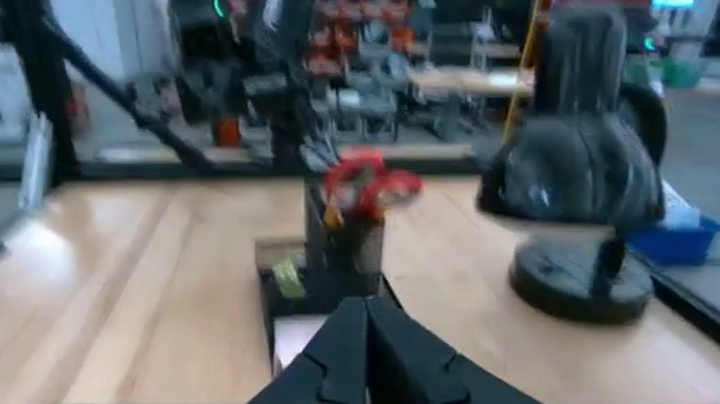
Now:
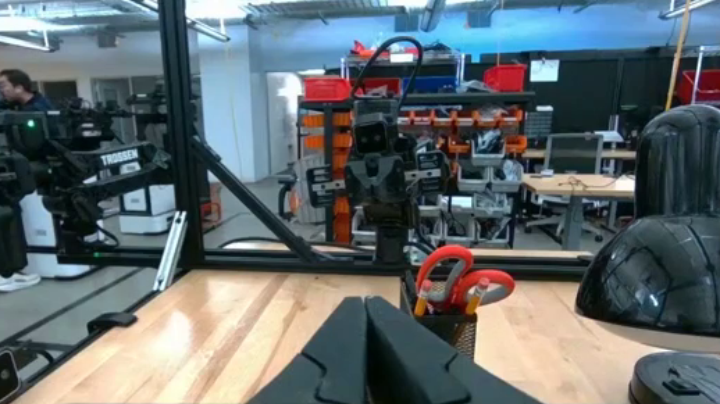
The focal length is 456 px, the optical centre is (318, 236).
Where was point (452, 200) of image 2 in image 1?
[339, 95]
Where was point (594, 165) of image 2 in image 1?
[469, 60]
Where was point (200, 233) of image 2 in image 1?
[70, 141]
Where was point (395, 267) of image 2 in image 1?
[294, 172]
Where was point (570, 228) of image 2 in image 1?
[448, 122]
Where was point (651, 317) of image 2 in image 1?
[541, 210]
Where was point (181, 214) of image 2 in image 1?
[40, 118]
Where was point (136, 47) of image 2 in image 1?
out of view
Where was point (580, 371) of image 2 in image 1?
[468, 260]
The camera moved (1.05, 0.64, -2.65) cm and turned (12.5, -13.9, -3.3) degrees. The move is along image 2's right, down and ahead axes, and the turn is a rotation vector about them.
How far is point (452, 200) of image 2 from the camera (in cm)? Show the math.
In image 1: (339, 95)
Lens distortion: small
With the camera's turn undone = (339, 95) rotated by (-12.5, 13.9, 3.3) degrees = (456, 200)
Shift in x = 456 - 452 = 4 px, too small to triangulate
Depth by eye ~ 226.2 cm
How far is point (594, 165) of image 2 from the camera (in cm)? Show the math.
In image 1: (469, 60)
Lens distortion: small
With the camera's turn undone = (469, 60) rotated by (-12.5, 13.9, 3.3) degrees = (600, 166)
Shift in x = 600 - 594 = 6 px, too small to triangulate
Depth by eye ~ 357.9 cm
